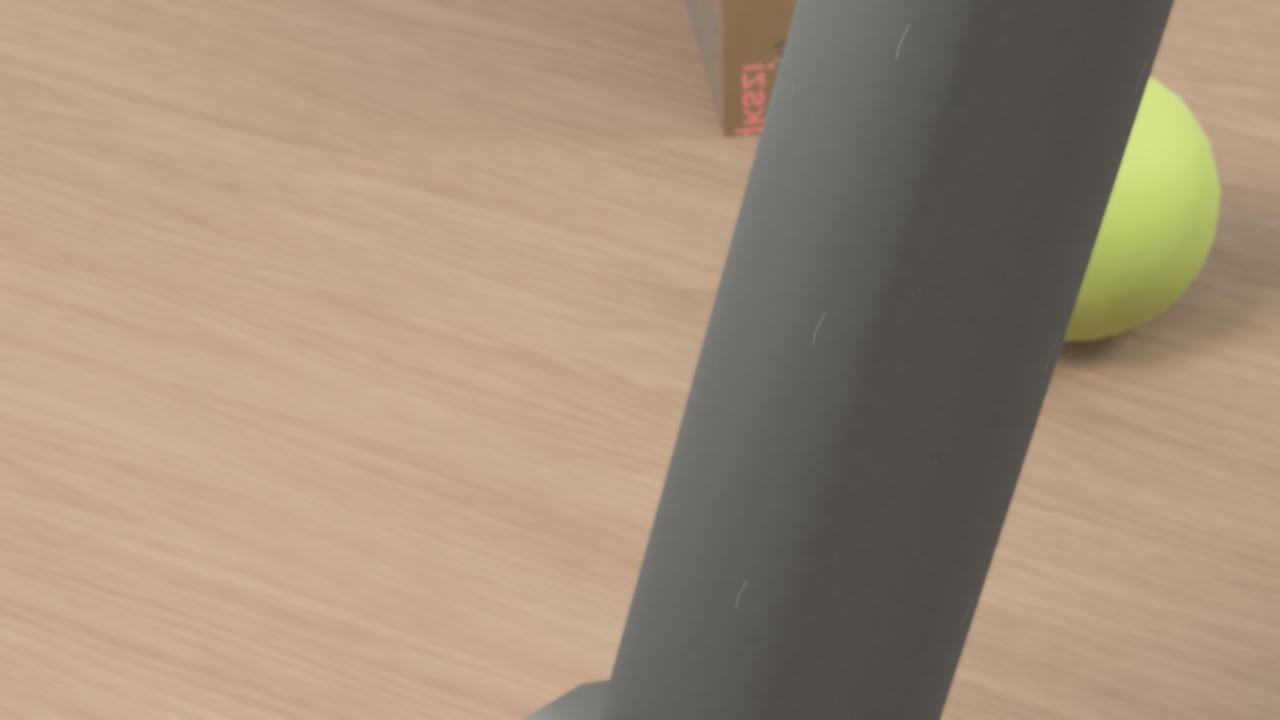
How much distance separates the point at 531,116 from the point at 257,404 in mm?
161

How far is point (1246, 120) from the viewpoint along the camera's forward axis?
1.108 meters

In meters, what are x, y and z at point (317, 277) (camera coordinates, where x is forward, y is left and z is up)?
(1.057, 0.097, 0.025)

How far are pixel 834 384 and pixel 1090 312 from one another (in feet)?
1.389

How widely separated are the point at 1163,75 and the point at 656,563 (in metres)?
0.555

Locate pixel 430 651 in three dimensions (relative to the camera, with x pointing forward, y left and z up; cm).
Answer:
(92.8, 5.5, -7.7)

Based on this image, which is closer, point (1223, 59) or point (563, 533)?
point (563, 533)

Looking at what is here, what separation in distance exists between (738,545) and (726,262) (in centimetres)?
4.8

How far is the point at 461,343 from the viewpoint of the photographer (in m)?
1.030

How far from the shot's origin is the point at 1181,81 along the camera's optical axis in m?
1.126

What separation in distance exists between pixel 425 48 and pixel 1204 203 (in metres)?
0.286

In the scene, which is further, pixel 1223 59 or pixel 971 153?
pixel 1223 59

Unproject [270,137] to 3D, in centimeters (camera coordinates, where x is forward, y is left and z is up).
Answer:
(111.5, 11.7, 7.0)

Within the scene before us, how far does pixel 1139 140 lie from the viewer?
38.52 inches

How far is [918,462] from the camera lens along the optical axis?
1.904 ft

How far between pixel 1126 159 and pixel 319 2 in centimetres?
32.0

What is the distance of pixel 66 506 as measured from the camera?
97.8cm

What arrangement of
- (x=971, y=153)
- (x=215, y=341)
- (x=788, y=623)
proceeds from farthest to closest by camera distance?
(x=215, y=341)
(x=788, y=623)
(x=971, y=153)

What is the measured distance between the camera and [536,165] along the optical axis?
1.099 metres

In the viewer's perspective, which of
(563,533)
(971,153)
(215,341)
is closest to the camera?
(971,153)

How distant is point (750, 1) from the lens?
1.078m

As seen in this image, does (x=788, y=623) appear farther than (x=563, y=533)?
No

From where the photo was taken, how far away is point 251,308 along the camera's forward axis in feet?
3.432
